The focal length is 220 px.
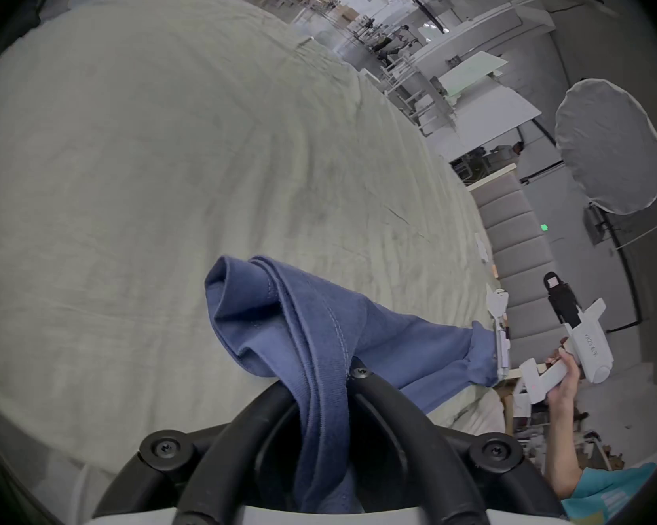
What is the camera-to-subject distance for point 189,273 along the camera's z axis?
6.18 inches

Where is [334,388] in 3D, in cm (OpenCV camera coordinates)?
(0.2, 5.0, 8.1)

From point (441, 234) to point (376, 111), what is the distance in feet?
1.418

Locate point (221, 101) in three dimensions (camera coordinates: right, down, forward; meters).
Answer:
(-0.141, -0.210, 0.223)

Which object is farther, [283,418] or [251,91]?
[251,91]

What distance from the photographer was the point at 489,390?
19.40 inches

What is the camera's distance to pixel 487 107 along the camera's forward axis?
2.222m

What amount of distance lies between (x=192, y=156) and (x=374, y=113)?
59.2 cm

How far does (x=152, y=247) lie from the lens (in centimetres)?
14.1

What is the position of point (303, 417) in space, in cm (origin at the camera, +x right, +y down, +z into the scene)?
(-1.0, 5.9, 7.3)

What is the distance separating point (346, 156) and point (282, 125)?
125 mm

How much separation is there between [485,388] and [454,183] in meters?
0.951

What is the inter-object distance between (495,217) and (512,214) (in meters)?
0.111

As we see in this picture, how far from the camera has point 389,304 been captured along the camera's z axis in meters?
0.302

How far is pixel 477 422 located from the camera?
0.401 m

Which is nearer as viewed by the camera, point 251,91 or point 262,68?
point 251,91

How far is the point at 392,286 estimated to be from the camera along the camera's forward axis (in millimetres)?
319

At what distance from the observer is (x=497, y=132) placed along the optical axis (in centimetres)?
198.6

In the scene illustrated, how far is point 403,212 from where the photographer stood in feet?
1.410

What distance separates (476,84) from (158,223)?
15.635 ft

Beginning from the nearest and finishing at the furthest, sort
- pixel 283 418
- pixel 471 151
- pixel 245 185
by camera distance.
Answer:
pixel 283 418 < pixel 245 185 < pixel 471 151

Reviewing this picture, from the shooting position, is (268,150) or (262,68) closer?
(268,150)

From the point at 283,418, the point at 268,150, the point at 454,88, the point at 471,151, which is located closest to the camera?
the point at 283,418
